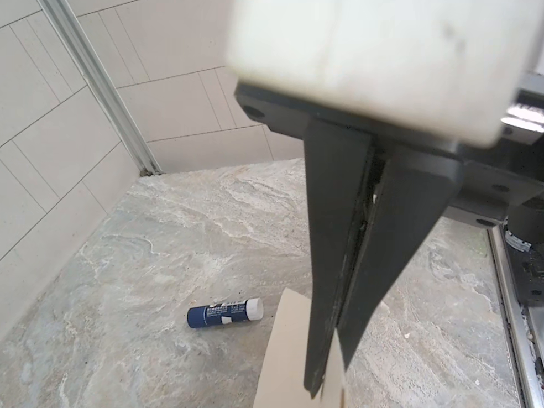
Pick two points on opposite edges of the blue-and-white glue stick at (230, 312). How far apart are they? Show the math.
True size ~ 10.1 cm
Endpoints: (187, 319), (262, 308)
Size in the image = sqrt((262 - 187)**2 + (319 - 308)**2) = 76 px
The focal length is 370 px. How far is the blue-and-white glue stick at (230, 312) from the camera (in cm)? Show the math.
Depth = focal length * true size / size in the image = 370 * 10.1 / 76 = 49.2 cm
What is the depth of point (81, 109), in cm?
75.0
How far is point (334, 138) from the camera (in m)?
0.10
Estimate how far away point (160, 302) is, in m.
0.55
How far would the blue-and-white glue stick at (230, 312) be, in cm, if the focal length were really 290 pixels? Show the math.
Depth = focal length * true size / size in the image = 290 * 10.1 / 76 = 38.5 cm
